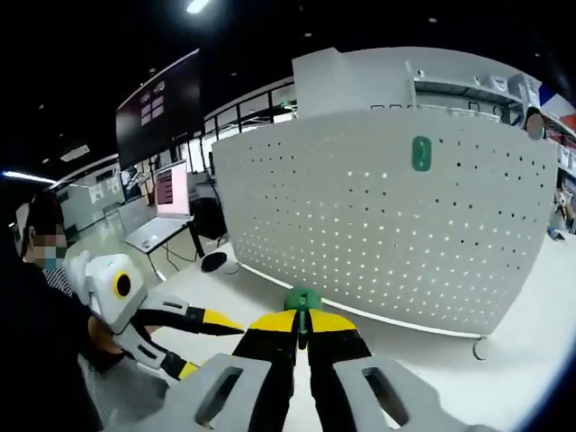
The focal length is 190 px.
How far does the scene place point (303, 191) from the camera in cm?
32.5

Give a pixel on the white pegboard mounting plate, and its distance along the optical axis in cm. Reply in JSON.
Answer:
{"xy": [378, 224], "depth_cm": 26.6}

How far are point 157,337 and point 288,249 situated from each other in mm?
393

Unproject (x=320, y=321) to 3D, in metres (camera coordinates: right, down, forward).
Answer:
(0.012, 0.052, 0.088)

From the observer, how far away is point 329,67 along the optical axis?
2.085 m

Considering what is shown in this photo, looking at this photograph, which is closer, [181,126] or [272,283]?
[272,283]

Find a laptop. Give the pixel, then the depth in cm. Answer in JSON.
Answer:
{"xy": [166, 184], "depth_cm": 73.1}

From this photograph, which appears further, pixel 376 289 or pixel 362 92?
pixel 362 92

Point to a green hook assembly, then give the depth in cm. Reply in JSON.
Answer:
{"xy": [303, 300], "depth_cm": 12.3}

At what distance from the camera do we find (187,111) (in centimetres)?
48.7

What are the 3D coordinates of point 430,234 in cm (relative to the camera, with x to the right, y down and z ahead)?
(18.6, 1.9, 22.1)

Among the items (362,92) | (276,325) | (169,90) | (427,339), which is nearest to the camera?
(276,325)

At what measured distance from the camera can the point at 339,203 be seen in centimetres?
29.2

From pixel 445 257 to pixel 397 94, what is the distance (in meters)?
2.616

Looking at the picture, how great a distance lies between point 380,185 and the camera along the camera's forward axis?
0.243 metres

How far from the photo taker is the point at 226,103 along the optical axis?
3.894m

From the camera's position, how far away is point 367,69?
187.6 centimetres

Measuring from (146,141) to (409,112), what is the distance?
0.875 m

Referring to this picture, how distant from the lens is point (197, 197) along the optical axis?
2.840 metres

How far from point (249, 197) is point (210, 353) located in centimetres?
35.0
